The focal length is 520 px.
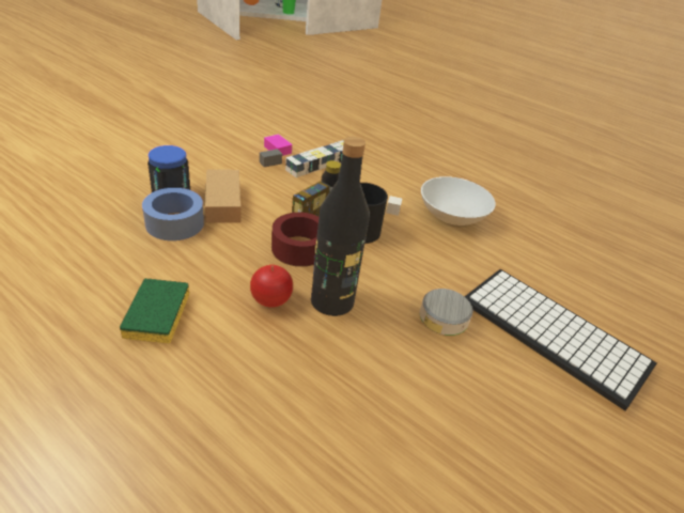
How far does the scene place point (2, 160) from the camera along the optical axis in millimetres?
1124

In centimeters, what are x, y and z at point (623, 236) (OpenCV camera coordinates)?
(63.0, -4.4, 116.7)

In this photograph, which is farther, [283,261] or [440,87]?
[440,87]

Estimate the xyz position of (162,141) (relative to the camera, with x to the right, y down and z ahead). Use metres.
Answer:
(-0.435, -0.279, 1.268)

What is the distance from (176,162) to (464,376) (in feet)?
2.166

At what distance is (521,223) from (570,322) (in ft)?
1.037

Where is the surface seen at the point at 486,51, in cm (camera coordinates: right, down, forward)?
(60.0, -84.8, 216.3)

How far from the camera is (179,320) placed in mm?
821

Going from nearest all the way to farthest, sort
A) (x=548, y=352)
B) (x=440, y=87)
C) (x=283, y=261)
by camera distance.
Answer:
(x=548, y=352) → (x=283, y=261) → (x=440, y=87)

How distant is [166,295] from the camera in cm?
83.0

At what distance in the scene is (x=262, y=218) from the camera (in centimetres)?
106.6

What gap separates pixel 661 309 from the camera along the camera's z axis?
0.983m

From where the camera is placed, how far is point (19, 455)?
629 millimetres

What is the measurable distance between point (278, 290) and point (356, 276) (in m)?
0.127

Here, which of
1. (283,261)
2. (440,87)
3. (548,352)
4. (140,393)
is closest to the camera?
(140,393)

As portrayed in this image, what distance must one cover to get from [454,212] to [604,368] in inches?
18.23

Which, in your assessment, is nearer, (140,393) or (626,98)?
(140,393)

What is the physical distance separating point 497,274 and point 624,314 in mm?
239

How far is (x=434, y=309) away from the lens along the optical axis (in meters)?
0.861

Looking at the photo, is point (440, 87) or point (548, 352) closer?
point (548, 352)

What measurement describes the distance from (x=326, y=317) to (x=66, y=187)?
2.059ft

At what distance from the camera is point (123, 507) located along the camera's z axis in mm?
597

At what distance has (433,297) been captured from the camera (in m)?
0.883
